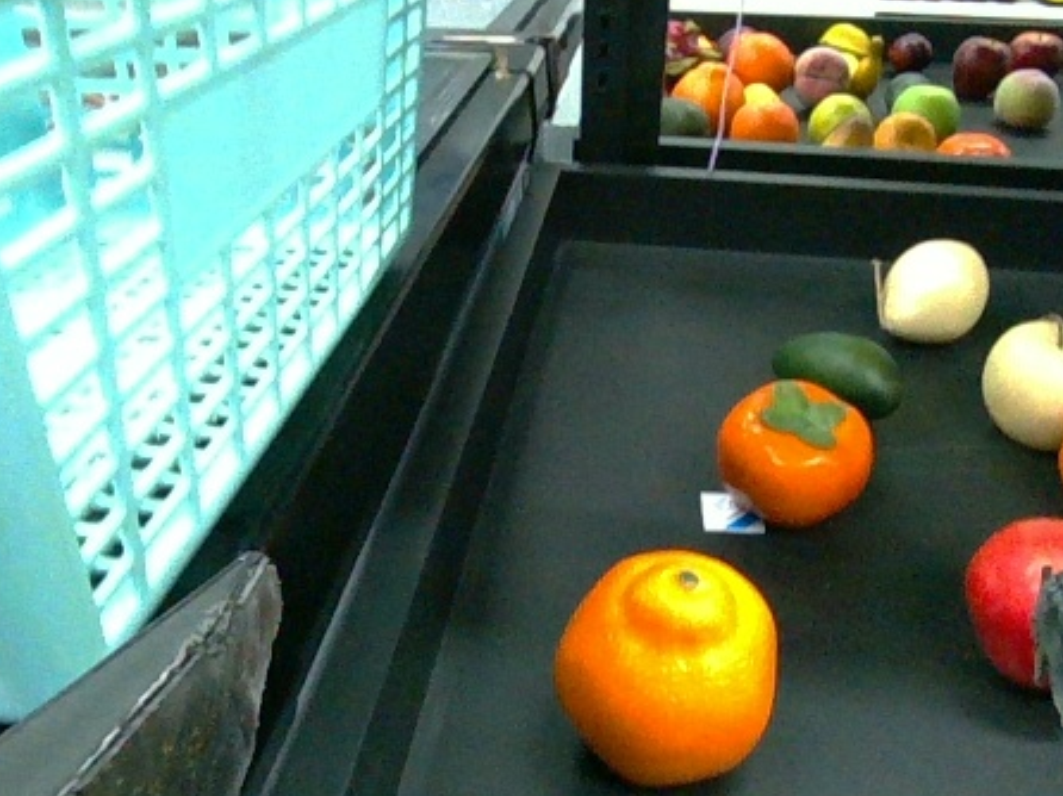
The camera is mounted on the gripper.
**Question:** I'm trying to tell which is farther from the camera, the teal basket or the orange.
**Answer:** orange

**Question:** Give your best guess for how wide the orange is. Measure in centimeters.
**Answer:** 10.4

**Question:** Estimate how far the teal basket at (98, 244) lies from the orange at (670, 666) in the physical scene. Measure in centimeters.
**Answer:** 28.7

